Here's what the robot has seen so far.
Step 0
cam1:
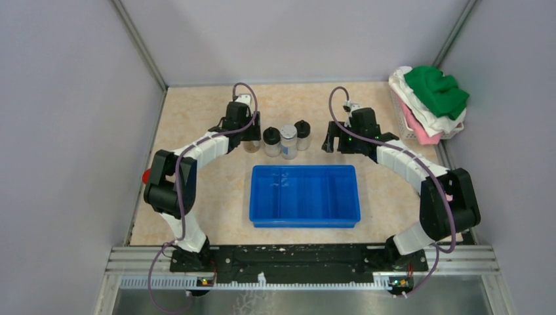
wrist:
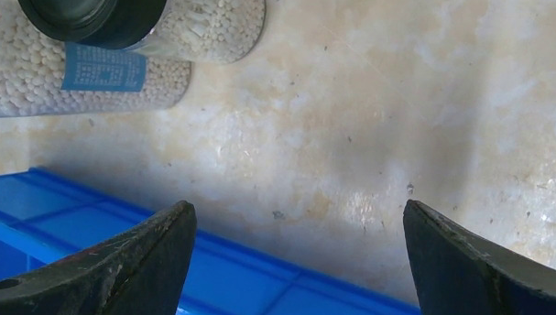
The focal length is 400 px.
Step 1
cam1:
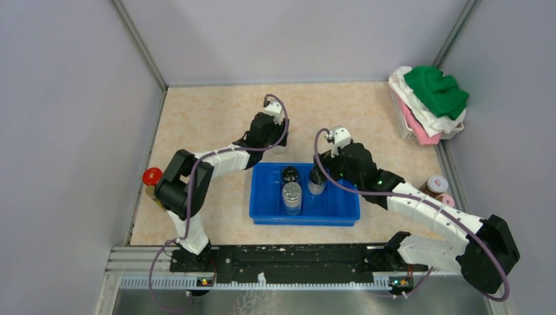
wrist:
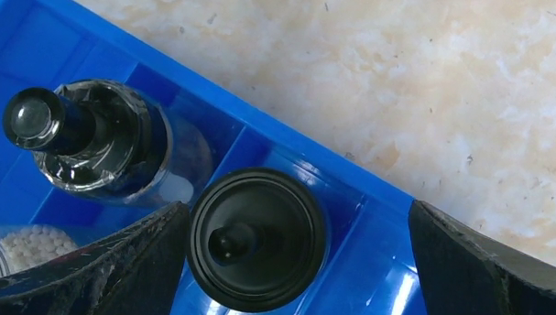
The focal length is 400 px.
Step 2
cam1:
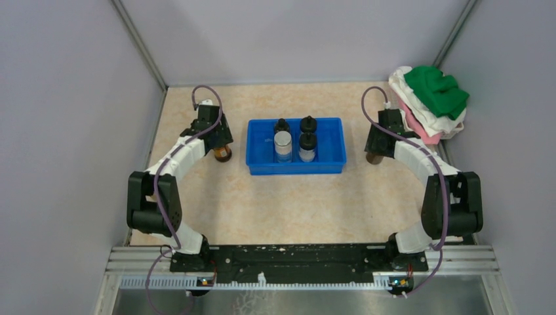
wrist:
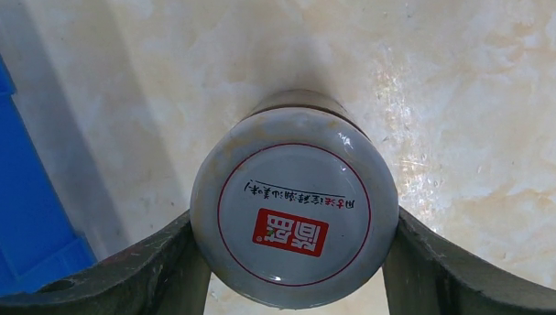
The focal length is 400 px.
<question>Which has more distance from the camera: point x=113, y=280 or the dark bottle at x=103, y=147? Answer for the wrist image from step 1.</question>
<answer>dark bottle at x=103, y=147</answer>
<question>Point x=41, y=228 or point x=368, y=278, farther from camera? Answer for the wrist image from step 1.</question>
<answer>point x=368, y=278</answer>
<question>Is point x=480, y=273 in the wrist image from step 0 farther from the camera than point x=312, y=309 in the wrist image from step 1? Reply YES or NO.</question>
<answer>NO</answer>
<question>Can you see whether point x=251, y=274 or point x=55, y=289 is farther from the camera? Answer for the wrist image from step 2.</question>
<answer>point x=251, y=274</answer>
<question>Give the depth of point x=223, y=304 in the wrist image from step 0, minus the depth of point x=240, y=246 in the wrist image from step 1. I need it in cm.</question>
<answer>6.0</answer>
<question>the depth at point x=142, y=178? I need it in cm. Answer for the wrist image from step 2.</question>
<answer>21.8</answer>
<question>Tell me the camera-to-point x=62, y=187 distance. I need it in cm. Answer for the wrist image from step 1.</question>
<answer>18.9</answer>
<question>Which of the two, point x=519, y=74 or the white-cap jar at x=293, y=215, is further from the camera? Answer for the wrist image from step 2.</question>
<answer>point x=519, y=74</answer>
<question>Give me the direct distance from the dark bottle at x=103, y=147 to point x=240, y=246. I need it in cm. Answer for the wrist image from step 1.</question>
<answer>9.0</answer>
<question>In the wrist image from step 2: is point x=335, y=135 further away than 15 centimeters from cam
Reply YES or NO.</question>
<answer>NO</answer>
